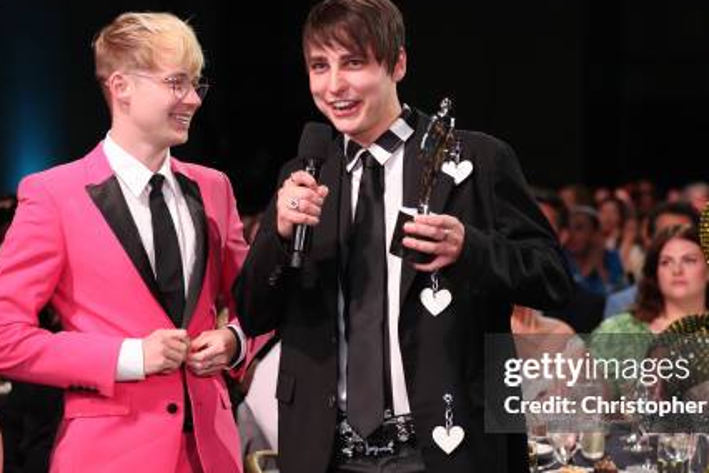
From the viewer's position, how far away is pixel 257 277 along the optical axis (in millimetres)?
2267

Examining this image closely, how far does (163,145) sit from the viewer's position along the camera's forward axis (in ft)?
8.33

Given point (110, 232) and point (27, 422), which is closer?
point (110, 232)

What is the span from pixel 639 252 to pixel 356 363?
6.71 metres

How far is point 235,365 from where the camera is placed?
255cm

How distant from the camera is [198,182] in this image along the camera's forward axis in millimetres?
2625

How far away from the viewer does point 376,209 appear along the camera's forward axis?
2293mm

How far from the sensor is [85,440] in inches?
95.8

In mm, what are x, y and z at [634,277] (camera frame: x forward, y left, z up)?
(8557, -1939, -281)

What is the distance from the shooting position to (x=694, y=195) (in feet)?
34.7

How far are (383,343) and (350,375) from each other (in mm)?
82

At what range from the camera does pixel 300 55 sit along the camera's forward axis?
1283 cm

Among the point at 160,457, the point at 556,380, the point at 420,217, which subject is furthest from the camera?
the point at 556,380

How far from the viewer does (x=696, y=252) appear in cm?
456

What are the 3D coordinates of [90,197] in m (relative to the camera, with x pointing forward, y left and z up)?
(2.47, 0.52, 0.08)

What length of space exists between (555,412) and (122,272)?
5.11 ft

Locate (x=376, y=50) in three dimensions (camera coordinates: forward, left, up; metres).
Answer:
(2.26, -0.04, 0.33)

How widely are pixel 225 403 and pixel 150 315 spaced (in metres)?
0.27

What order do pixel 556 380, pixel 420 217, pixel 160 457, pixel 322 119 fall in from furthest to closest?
pixel 322 119, pixel 556 380, pixel 160 457, pixel 420 217

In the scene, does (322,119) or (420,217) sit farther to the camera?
(322,119)

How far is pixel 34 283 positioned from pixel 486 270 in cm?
89

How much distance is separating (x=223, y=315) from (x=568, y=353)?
1389 millimetres
